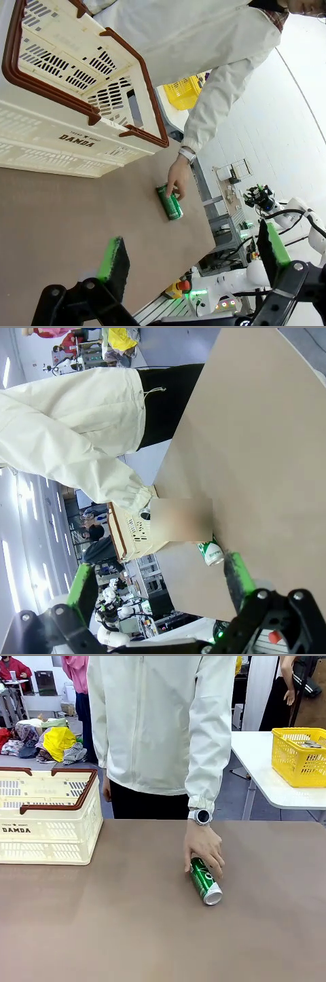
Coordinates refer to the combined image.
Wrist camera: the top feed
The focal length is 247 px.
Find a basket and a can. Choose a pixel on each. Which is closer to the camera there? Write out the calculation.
Basket: at (44, 129), depth ≈ 29.3 cm
Can: at (170, 202), depth ≈ 84.6 cm
Compare the depths: 29.3 < 84.6
Closer to the camera: basket
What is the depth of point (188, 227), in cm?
100.4
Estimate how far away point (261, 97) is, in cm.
428.4
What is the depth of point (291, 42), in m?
4.10
